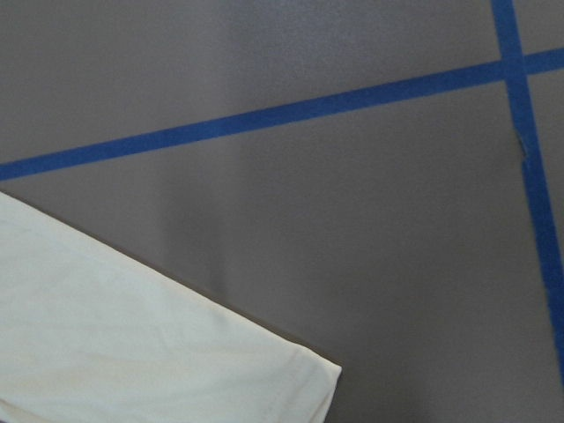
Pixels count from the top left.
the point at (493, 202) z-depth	7.8 inches.
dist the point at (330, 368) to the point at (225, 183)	4.3 inches.
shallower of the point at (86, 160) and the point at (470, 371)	The point at (470, 371).
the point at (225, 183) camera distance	8.7 inches.
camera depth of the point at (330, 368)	8.1 inches.
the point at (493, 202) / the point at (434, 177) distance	1.2 inches.
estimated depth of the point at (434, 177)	8.0 inches.
